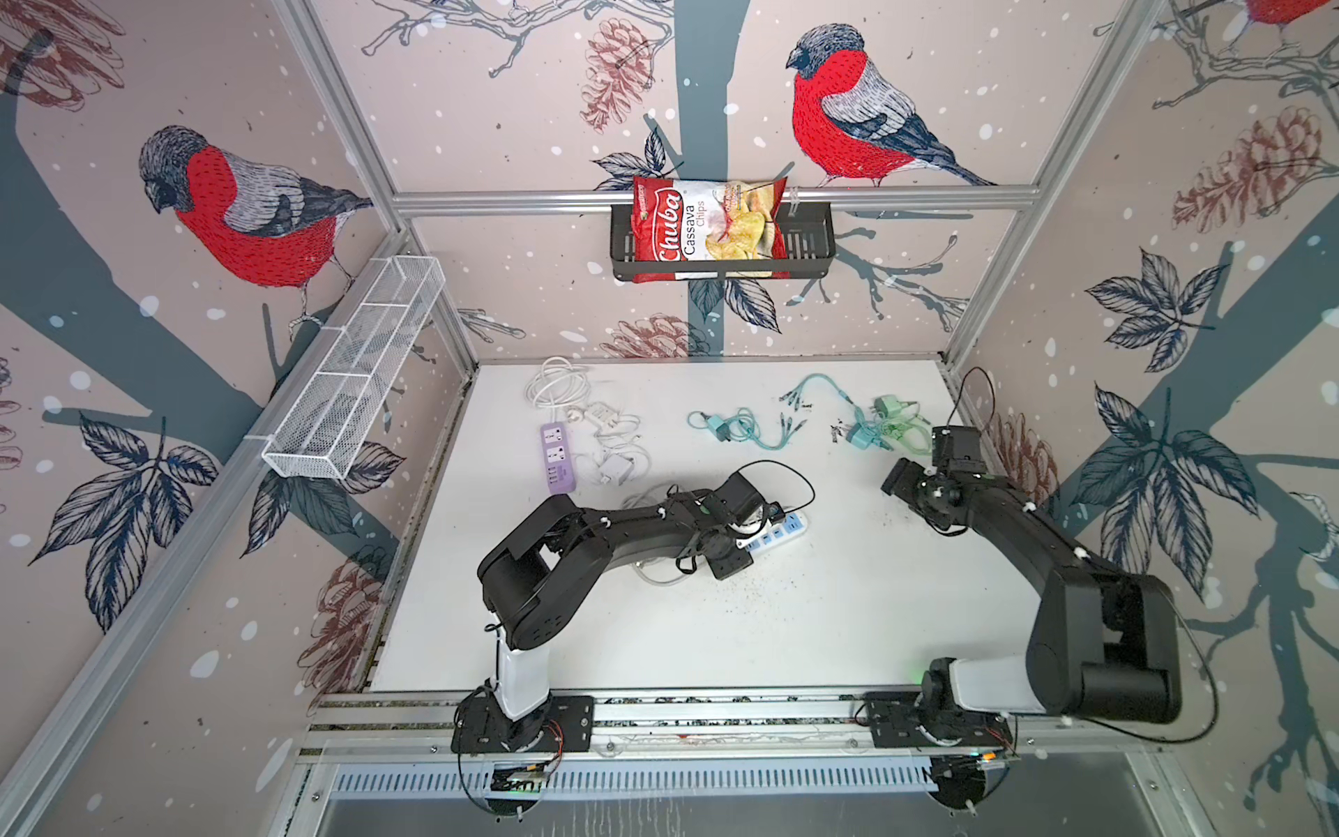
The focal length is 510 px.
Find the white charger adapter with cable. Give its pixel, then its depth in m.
(622, 458), 1.034 m
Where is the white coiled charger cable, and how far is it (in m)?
(565, 385), 1.187 m
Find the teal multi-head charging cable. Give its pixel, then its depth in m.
(793, 397), 1.163 m
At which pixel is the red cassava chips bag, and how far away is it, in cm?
(673, 219), 90.7 cm
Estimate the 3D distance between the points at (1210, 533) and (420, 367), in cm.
135.6
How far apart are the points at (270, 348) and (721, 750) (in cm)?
85.6
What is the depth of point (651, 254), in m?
0.916
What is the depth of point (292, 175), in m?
0.752
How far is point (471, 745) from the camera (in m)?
0.720
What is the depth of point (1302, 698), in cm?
56.6
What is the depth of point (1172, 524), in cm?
71.0
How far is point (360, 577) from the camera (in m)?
0.867
